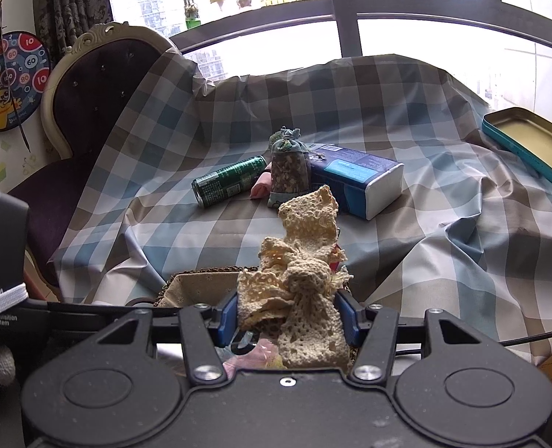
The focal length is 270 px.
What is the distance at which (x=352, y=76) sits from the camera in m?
0.639

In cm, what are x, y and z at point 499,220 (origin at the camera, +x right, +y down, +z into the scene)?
(32.1, -0.6, 29.9)

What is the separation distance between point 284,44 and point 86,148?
0.742 meters

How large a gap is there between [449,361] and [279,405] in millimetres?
43

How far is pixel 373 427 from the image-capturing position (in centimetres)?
3.8

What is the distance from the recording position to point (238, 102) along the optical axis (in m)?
0.729

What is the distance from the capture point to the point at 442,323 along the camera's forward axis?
0.075 metres

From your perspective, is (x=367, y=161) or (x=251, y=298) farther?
(x=367, y=161)

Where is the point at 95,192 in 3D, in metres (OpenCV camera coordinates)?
(-0.487, -0.087, 0.621)

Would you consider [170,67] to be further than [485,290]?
Yes

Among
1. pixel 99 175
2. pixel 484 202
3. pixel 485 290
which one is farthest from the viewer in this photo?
pixel 99 175

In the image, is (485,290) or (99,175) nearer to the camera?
(485,290)

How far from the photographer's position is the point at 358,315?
94 millimetres

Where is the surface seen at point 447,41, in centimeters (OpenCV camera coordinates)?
(59.4, -65.7, 66.7)

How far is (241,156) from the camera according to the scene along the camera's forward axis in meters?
0.695

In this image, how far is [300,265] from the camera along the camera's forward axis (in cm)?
12.0

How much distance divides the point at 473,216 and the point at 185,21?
1.084 m

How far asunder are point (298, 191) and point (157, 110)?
1.835 feet

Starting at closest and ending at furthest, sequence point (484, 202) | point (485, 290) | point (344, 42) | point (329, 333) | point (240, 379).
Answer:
point (240, 379) → point (329, 333) → point (485, 290) → point (484, 202) → point (344, 42)

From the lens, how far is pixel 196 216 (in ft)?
1.569

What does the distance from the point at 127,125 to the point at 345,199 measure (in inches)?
25.49

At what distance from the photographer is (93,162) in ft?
2.245

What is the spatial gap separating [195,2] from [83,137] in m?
0.628
